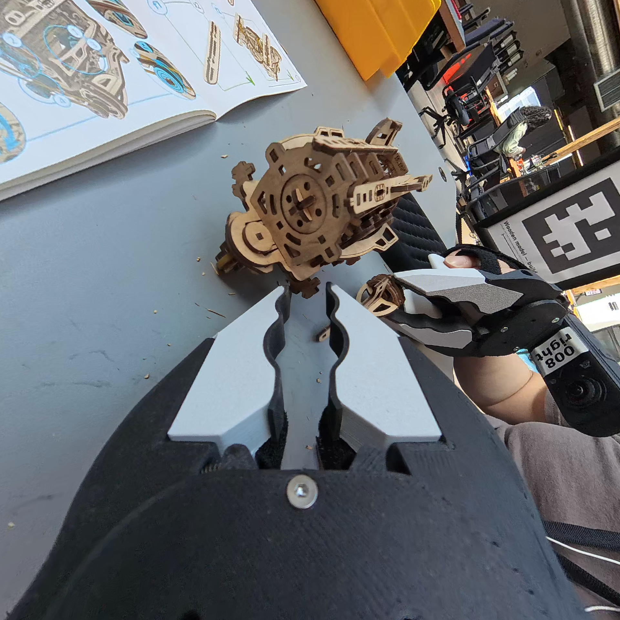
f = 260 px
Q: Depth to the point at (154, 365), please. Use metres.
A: Its depth is about 0.108 metres.
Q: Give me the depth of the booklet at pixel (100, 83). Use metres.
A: Approximately 0.110 metres.
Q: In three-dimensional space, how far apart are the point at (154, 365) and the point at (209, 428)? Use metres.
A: Straight line: 0.058 metres.
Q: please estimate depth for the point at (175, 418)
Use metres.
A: Somewhere near 0.068 metres.
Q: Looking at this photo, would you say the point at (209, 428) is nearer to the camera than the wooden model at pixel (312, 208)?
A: yes
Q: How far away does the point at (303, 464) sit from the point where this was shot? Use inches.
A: Around 5.5 inches.
